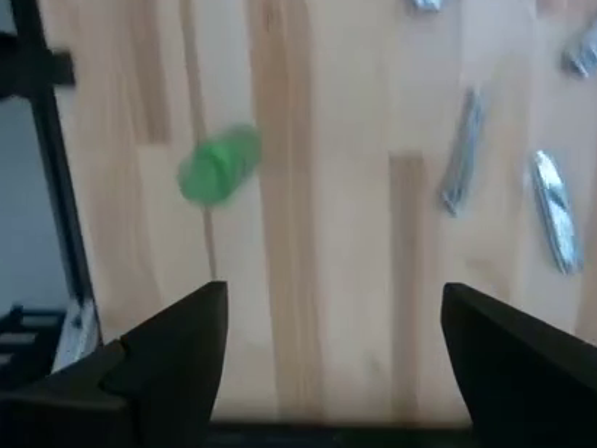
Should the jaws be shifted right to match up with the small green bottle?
no
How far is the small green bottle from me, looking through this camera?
23.9 cm
